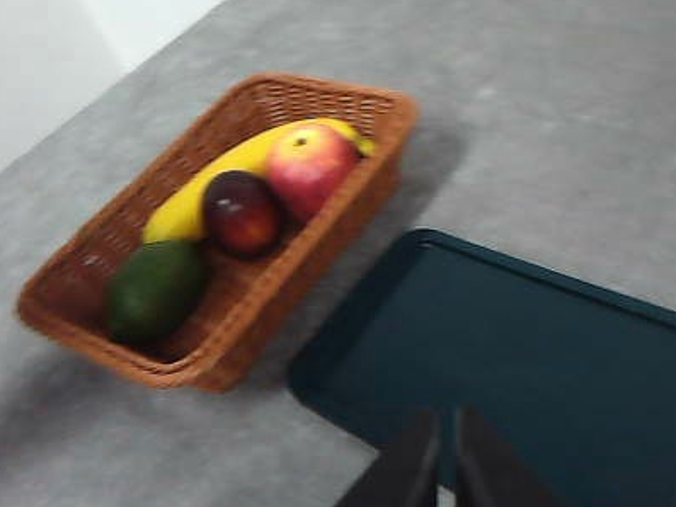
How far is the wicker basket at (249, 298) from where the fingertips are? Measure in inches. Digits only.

16

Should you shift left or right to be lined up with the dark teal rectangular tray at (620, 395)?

right

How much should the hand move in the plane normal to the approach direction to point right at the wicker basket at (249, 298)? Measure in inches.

left by 5 / down by 5

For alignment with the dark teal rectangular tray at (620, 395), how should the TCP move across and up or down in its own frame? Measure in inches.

right by 4 / down by 7

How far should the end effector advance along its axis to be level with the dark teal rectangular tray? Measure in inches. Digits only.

11

